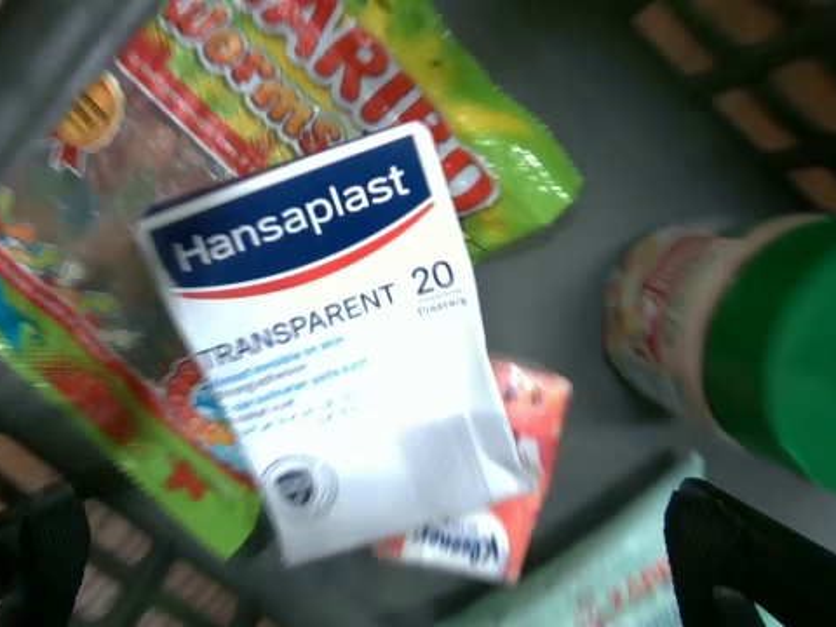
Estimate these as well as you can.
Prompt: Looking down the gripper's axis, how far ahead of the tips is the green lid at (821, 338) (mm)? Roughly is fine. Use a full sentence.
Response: The gripper's remaining advance to be level with the green lid at (821, 338) is 38 mm.

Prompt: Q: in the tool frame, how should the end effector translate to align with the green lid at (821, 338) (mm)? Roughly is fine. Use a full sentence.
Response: Centering the claw on the green lid at (821, 338) means moving it 98 mm right and 13 mm up.

